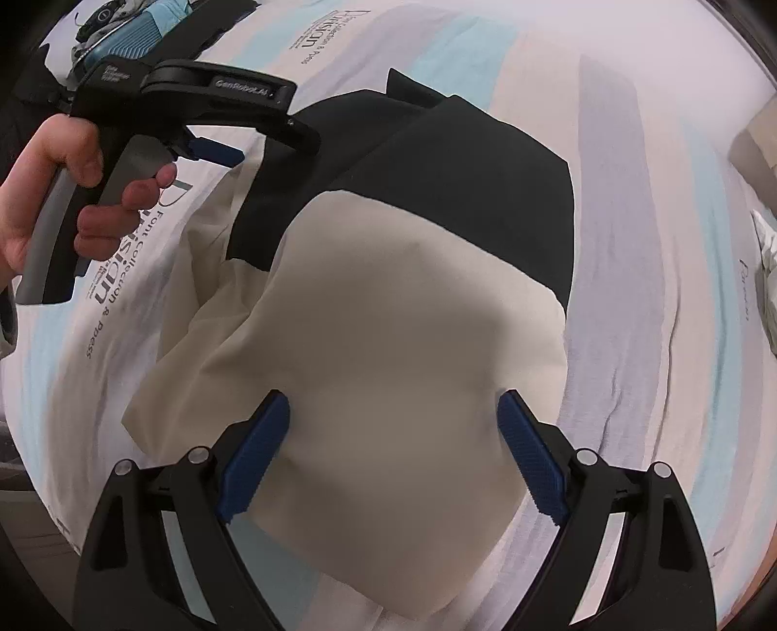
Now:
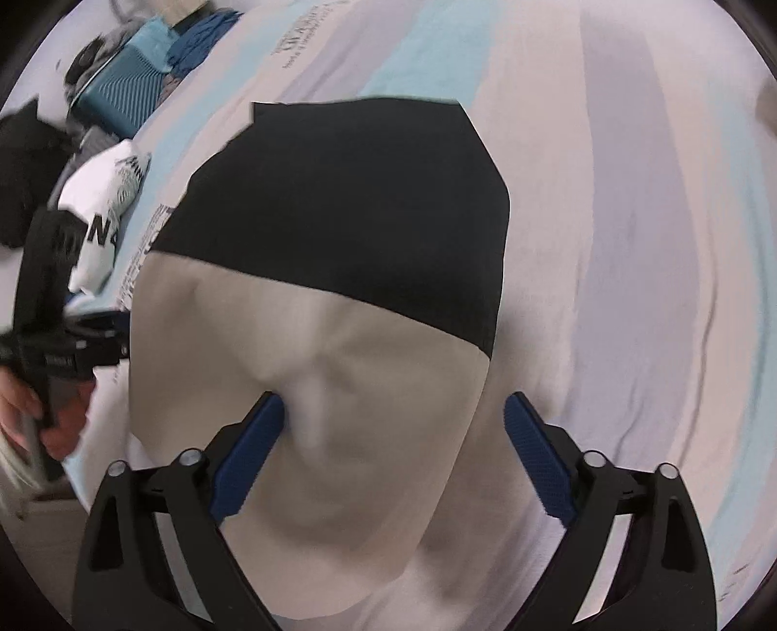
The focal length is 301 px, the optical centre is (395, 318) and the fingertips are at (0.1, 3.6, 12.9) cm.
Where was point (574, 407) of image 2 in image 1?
[567, 388]
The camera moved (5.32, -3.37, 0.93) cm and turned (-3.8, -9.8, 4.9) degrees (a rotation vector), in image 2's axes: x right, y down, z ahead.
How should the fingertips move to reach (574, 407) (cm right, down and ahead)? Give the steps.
In image 1: (567, 388)
Lens distortion: noticeable, but triangulation still works here
With the camera's turn undone = (567, 388) rotated by (3.8, 9.8, -4.9) degrees = (646, 356)
Shift in x = 646 - 574 = 72 px
Pixels from centre = 646 - 395 = 251 px
Depth = (focal length * move right - pixels from centre * move ahead) / shift = (301 * 5.32 - 251 * 0.93) / 72 = (1601.32 - 233.43) / 72 = 1367.89 / 72 = 19.0 cm
Right of the camera ≈ 13.4 cm
Down from the camera ≈ 6.8 cm
From the fingertips = (right, down, depth) - fingertips = (13.4, 6.8, 19.0) - (0.1, 3.6, 12.9) = (13.3, 3.2, 6.1) cm
Between the fingers? no
